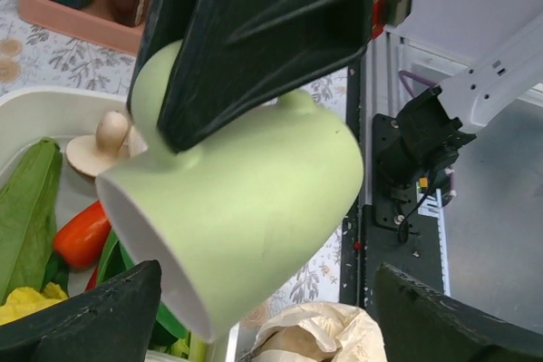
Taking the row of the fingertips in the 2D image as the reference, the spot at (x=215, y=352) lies below it.
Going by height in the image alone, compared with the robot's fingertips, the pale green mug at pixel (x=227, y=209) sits higher.
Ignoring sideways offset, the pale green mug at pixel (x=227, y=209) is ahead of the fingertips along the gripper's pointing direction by 0.6 cm.
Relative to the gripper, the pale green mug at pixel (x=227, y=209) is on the left.
